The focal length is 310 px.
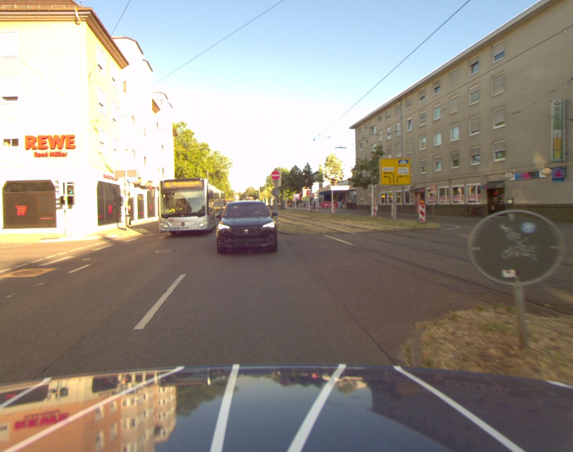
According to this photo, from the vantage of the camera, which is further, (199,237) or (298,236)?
(199,237)

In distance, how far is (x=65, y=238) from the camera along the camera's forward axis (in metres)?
14.9

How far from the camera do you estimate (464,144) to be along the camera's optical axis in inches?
1257

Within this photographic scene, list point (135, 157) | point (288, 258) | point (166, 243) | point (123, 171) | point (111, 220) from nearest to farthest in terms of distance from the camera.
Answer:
point (288, 258), point (166, 243), point (111, 220), point (123, 171), point (135, 157)

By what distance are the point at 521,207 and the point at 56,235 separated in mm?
32593

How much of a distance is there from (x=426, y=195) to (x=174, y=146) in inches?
1419

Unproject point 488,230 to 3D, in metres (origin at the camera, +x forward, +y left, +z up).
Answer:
(18.46, -10.20, -0.18)

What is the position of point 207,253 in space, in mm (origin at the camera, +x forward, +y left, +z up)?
(10482, 2809, -925)

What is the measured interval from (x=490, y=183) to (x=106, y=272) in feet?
101

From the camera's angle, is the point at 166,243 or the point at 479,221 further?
the point at 479,221

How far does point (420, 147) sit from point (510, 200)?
43.2 feet

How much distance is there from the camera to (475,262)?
3195 millimetres

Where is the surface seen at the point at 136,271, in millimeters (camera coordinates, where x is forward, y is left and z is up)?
(7599, 3934, -1182)

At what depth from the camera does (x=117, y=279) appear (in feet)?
22.3

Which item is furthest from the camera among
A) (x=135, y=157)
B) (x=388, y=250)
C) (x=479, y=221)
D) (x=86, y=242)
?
(x=479, y=221)

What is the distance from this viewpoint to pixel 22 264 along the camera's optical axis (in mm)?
8473

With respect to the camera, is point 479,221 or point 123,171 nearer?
point 123,171

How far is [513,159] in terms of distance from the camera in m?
27.2

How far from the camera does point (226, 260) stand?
9.11 metres

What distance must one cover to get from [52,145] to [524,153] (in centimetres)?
3304

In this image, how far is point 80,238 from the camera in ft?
51.4

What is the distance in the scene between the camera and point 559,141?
23311 millimetres

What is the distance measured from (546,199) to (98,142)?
30754 millimetres
